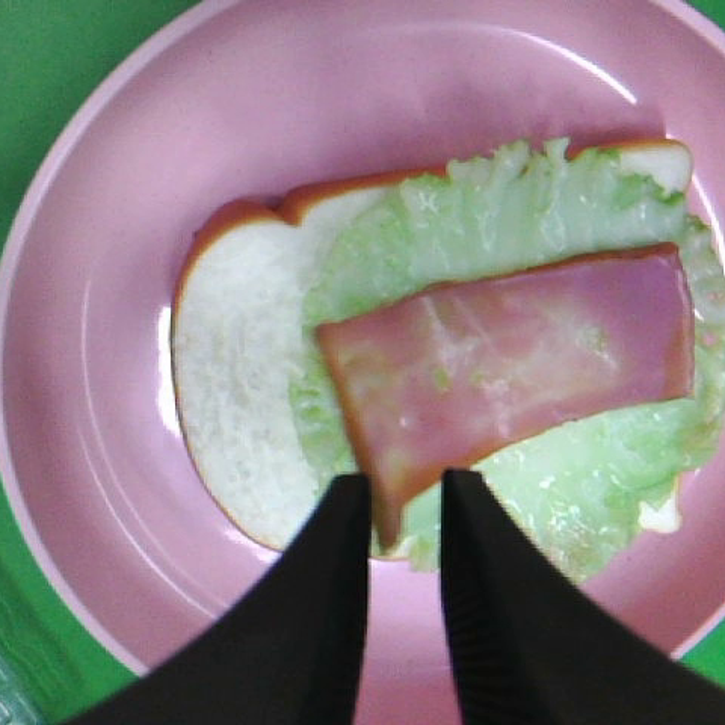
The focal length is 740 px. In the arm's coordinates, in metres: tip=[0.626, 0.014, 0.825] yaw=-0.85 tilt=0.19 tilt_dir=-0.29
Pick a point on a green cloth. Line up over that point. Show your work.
Green cloth: at (9, 67)
Where the gripper would land: (358, 399)
Offset right in the image ≈ -0.079 m
Offset up in the image ≈ 0.074 m
Image right, in the arm's axes = (cos(yaw), sin(yaw)) = (cos(-0.85), sin(-0.85)) = (0.660, -0.751)
Image up, in the arm's axes = (-sin(yaw), cos(yaw)) = (0.751, 0.660)
Move = offset right × image right + offset up × image up = -0.079 × (0.660, -0.751) + 0.074 × (0.751, 0.660) = (0.003, 0.108) m
Target = tip + move = (0.626, 0.014) + (0.003, 0.108) = (0.629, 0.122) m
Length of the move = √(0.003² + 0.108²) = 0.108 m
Already lined up (within 0.02 m)? 0.108 ≥ 0.02, so no
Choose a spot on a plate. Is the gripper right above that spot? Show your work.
Plate: at (256, 98)
Where the gripper would land: (358, 399)
Offset right in the image ≈ -0.022 m
Offset up in the image ≈ 0.067 m
Image right, in the arm's axes = (cos(yaw), sin(yaw)) = (cos(-0.85), sin(-0.85)) = (0.660, -0.751)
Image up, in the arm's axes = (-sin(yaw), cos(yaw)) = (0.751, 0.660)
Move = offset right × image right + offset up × image up = -0.022 × (0.660, -0.751) + 0.067 × (0.751, 0.660) = (0.036, 0.061) m
Target = tip + move = (0.626, 0.014) + (0.036, 0.061) = (0.662, 0.075) m
Length of the move = √(0.036² + 0.061²) = 0.071 m
Lined up (within 0.02 m)? 0.071 ≥ 0.02, so no
